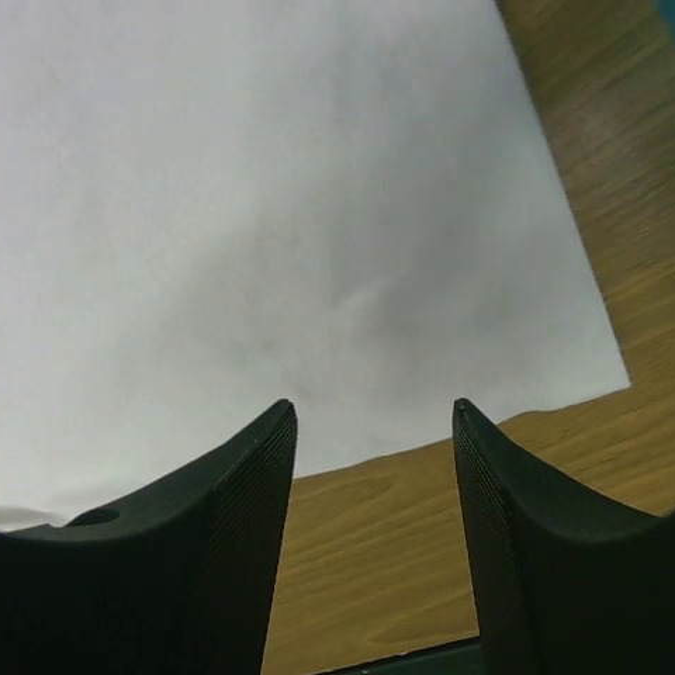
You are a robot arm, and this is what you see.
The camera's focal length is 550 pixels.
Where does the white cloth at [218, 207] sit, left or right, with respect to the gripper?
left

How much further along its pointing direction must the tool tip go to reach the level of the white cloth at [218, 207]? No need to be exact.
0.05 metres

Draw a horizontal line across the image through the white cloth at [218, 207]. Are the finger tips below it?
yes

